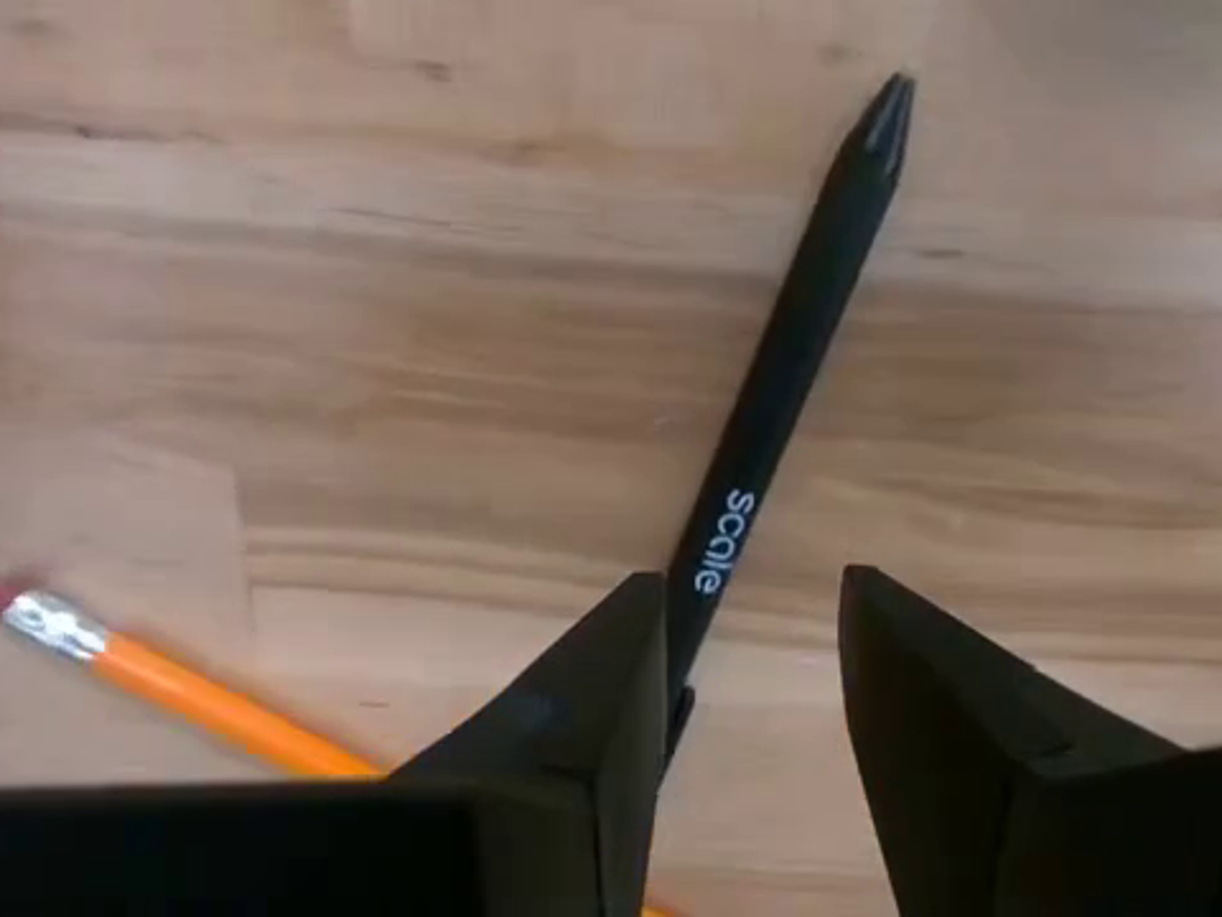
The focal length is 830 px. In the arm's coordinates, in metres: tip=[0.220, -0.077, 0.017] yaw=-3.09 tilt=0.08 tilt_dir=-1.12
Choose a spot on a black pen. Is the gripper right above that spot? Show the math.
Black pen: pixel (782, 383)
Going straight down, the gripper lands at: (736, 520)
Error right in the image ≈ 0.006 m
Error up in the image ≈ 0.023 m
Image right, in the arm's axes = (cos(yaw), sin(yaw)) = (cos(-3.09), sin(-3.09)) = (-0.999, -0.052)
Image up, in the arm's axes = (-sin(yaw), cos(yaw)) = (0.052, -0.999)
Move = error right × image right + error up × image up = 0.006 × (-0.999, -0.052) + 0.023 × (0.052, -0.999) = (-0.005, -0.023) m
New position = tip + move = (0.220, -0.077) + (-0.005, -0.023) = (0.215, -0.100) m
Length of the move = √((-0.005)² + (-0.023)²) = 0.024 m
Lined up (within 0.02 m)? 0.024 ≥ 0.02, so no
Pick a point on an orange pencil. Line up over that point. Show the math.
Orange pencil: pixel (174, 673)
Going straight down, the gripper lands at: (736, 520)
Error right in the image ≈ -0.098 m
Error up in the image ≈ -0.028 m
Image right, in the arm's axes = (cos(yaw), sin(yaw)) = (cos(-3.09), sin(-3.09)) = (-0.999, -0.052)
Image up, in the arm's axes = (-sin(yaw), cos(yaw)) = (0.052, -0.999)
Move = error right × image right + error up × image up = -0.098 × (-0.999, -0.052) + (-0.028) × (0.052, -0.999) = (0.096, 0.033) m
New position = tip + move = (0.220, -0.077) + (0.096, 0.033) = (0.316, -0.044) m
Length of the move = √(0.096² + 0.033²) = 0.102 m
Lined up already (within 0.02 m)? 0.102 ≥ 0.02, so no
